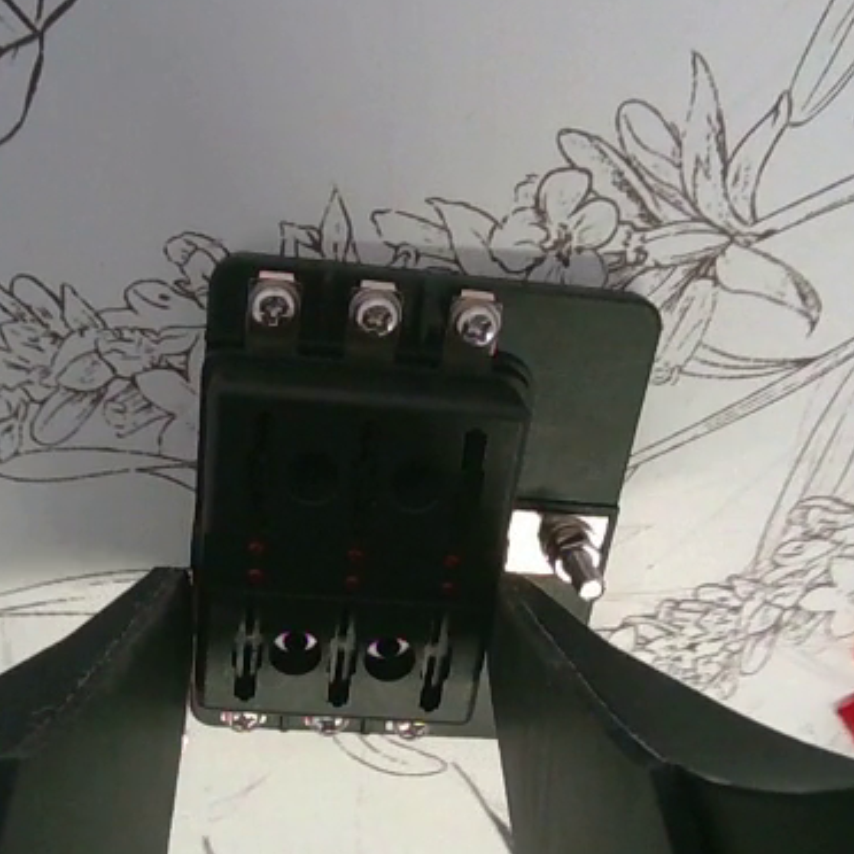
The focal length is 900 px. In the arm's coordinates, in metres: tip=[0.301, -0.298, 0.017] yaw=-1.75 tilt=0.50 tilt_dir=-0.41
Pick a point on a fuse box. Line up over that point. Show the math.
Fuse box: at (352, 513)
Going straight down, the gripper lands at: (314, 588)
Error right in the picture ≈ 0.005 m
Error up in the picture ≈ 0.018 m
Picture right, in the arm's axes = (cos(yaw), sin(yaw)) = (cos(-1.75), sin(-1.75)) = (-0.178, -0.984)
Picture up, in the arm's axes = (-sin(yaw), cos(yaw)) = (0.984, -0.178)
Move = error right × picture right + error up × picture up = 0.005 × (-0.178, -0.984) + 0.018 × (0.984, -0.178) = (0.017, -0.008) m
New position = tip + move = (0.301, -0.298) + (0.017, -0.008) = (0.318, -0.306) m
Length of the move = √(0.017² + (-0.008)²) = 0.019 m
Lined up already (within 0.02 m)? 0.019 < 0.02, so yes
